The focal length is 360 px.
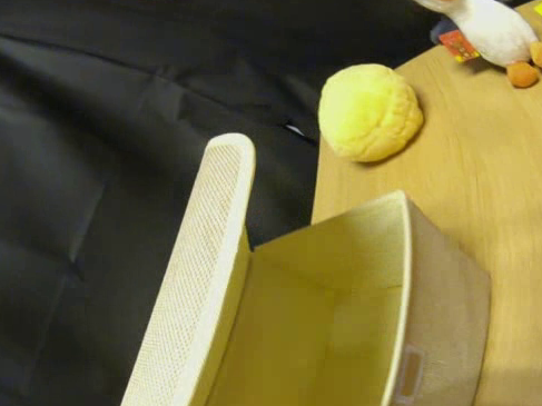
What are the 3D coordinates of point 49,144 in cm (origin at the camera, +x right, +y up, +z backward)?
(-57.9, 21.4, -86.0)

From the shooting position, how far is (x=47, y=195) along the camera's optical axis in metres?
0.796

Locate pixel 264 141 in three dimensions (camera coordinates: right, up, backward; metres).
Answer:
(-0.012, 0.226, -1.175)

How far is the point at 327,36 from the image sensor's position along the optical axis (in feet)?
2.580

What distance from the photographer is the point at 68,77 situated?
0.938 m

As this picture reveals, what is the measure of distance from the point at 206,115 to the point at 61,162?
46.7cm

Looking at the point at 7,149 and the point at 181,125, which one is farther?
the point at 181,125

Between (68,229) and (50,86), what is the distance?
0.537m

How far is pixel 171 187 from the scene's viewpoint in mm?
1012

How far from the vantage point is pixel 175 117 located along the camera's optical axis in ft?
3.506

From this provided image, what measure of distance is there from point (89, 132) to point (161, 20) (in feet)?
1.422

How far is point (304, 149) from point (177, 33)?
0.570 metres

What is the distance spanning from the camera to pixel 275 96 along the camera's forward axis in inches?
42.96

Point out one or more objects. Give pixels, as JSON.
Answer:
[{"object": "cream storage box", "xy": [427, 352]}, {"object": "small red tag", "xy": [460, 46]}, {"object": "box lid", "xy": [193, 295]}]

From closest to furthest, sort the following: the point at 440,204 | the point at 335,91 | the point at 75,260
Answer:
the point at 440,204 → the point at 335,91 → the point at 75,260

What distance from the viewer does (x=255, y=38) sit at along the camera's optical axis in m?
0.862

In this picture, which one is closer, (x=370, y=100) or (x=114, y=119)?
(x=370, y=100)

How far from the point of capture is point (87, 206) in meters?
0.846
